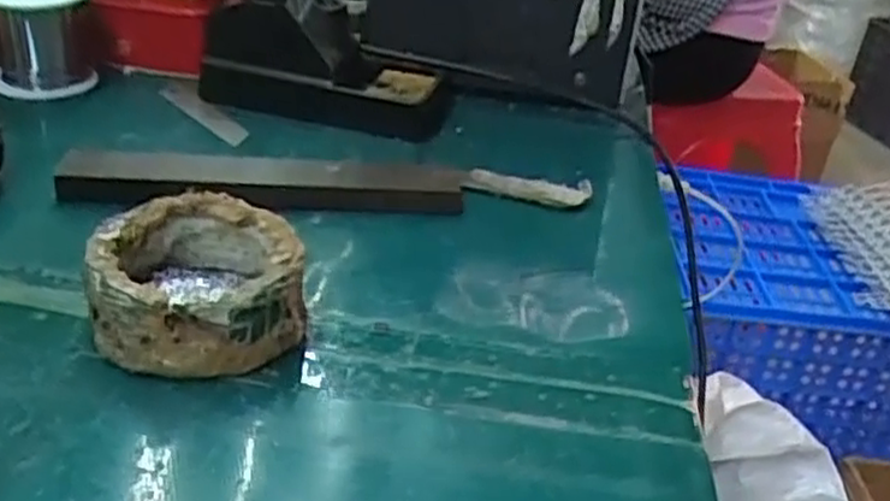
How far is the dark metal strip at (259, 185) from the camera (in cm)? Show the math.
Endpoints: (54, 175), (461, 190)
Actual size: about 22.0 cm
Size in the image = sqrt((461 - 54)^2 + (190 - 175)^2) = 407 px
Focal length: about 880 px
Depth = focal length * actual size / size in the image = 880 * 22.0 / 407 = 47.6 cm
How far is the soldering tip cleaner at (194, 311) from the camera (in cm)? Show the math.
Endpoints: (84, 284), (303, 284)
Actual size: about 9.1 cm
Size in the image = 303 - 84 = 219 px
Depth = focal length * actual size / size in the image = 880 * 9.1 / 219 = 36.6 cm
